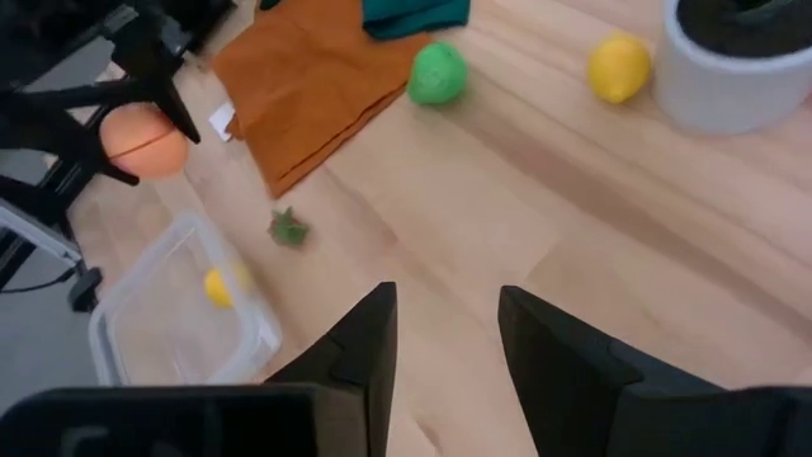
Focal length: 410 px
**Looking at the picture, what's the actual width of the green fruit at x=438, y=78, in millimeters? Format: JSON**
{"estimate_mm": 48}

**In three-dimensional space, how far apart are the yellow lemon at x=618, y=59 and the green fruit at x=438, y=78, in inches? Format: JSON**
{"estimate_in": 5.5}

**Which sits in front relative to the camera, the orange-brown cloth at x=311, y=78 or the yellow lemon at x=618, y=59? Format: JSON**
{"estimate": "yellow lemon"}

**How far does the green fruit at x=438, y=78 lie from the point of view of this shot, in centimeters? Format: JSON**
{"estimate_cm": 35.8}

